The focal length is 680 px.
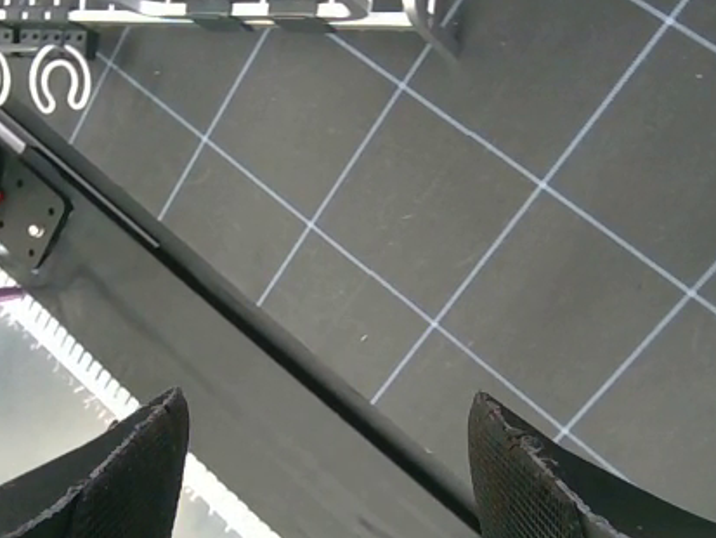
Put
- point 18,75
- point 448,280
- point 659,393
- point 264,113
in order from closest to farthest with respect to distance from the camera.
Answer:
1. point 659,393
2. point 448,280
3. point 264,113
4. point 18,75

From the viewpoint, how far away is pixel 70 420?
55.0 cm

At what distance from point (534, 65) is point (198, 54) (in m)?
0.24

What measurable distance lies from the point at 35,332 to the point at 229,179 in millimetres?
225

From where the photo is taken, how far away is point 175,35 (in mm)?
500

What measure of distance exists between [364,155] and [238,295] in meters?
0.14

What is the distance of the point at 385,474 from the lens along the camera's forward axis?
45.3 cm

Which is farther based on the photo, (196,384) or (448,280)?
(196,384)

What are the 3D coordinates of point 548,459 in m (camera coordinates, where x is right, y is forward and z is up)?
(0.029, 0.102, -0.029)

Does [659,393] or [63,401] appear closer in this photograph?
[659,393]

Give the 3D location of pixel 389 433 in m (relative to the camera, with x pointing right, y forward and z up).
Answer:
(0.021, 0.455, -0.111)

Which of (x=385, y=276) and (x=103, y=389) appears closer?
(x=385, y=276)

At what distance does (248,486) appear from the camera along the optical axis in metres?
0.49

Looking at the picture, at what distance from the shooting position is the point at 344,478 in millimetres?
464

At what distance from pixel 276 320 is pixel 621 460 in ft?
0.80

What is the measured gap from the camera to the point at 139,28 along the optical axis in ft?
1.68

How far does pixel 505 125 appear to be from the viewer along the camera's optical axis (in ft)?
1.38

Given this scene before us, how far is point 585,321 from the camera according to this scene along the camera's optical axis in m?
0.41

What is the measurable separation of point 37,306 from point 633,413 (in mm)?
462

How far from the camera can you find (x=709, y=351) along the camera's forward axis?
1.259ft

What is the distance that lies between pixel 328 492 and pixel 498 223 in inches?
8.60

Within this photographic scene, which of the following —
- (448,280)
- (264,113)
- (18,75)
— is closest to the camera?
(448,280)

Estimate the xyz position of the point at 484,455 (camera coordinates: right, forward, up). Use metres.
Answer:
(0.024, 0.129, -0.036)
